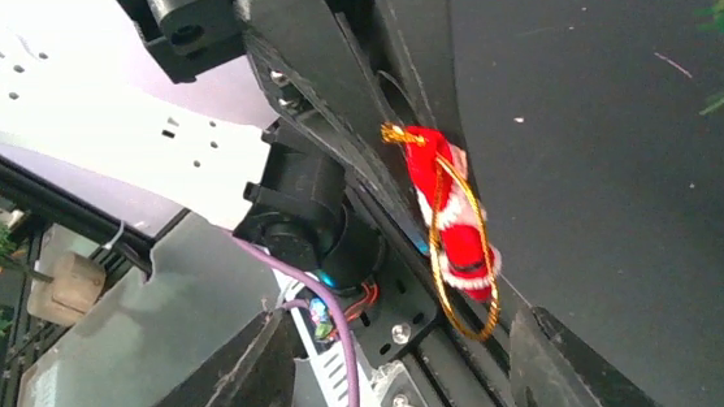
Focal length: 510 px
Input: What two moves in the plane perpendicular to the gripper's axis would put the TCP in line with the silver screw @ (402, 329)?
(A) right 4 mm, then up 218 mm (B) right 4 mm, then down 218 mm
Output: (B) right 4 mm, then down 218 mm
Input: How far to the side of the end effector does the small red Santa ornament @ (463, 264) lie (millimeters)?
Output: right 14 mm
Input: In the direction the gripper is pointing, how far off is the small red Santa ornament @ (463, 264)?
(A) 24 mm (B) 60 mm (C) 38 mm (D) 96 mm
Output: (A) 24 mm
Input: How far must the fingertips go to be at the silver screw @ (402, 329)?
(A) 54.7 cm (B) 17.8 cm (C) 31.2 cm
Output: (C) 31.2 cm
